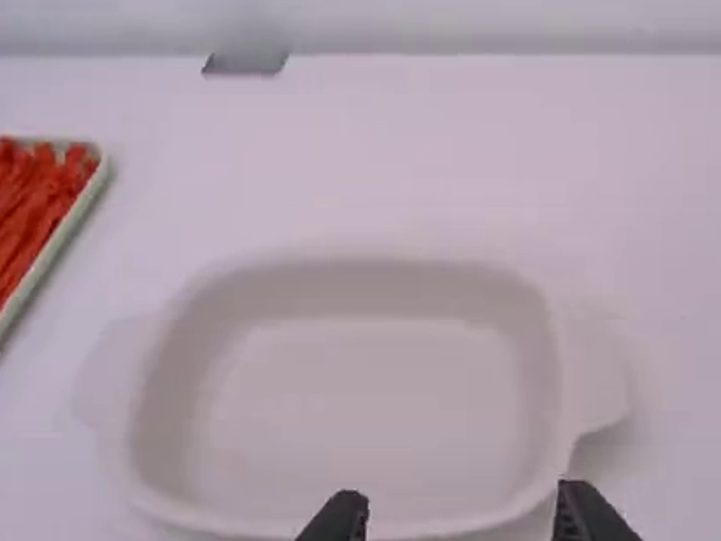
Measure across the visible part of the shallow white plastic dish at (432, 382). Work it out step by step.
True span ≈ 22.8 cm
Edge pixels: (93, 394), (627, 394)
Span in pixels = 627 - 93 = 534 px
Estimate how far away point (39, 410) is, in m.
0.337
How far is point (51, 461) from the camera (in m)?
0.318
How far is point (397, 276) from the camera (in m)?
0.355
